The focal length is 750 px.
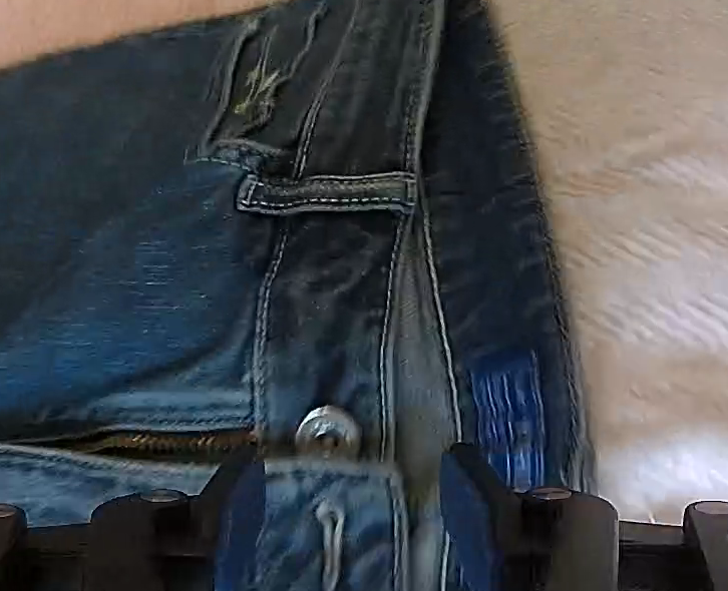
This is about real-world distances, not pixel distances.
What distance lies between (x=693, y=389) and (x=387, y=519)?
0.098 meters

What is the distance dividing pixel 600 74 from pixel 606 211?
6.6 cm

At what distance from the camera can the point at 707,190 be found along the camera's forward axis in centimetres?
23.9

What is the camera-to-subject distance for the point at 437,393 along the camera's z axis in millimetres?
216

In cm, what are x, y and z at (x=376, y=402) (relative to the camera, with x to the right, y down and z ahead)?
(0.4, 3.1, 21.8)

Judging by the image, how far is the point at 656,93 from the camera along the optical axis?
26.3 cm

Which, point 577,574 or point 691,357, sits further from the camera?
point 691,357

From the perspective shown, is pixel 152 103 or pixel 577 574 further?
pixel 152 103

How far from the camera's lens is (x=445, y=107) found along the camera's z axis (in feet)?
0.881

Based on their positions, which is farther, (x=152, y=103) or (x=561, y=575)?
(x=152, y=103)

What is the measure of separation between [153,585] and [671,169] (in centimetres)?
22.9

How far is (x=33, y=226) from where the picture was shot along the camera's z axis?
0.928ft

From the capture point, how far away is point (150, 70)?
32.8 centimetres

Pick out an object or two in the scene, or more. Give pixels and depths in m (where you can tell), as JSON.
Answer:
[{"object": "metal button", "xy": [327, 428], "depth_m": 0.216}, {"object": "blue label", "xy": [505, 411]}]

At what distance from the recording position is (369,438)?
0.697 ft

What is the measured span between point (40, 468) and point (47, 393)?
2.8 centimetres

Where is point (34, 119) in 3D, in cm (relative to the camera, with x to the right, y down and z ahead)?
(-15.8, -8.4, 32.9)

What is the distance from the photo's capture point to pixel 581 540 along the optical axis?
8.4cm
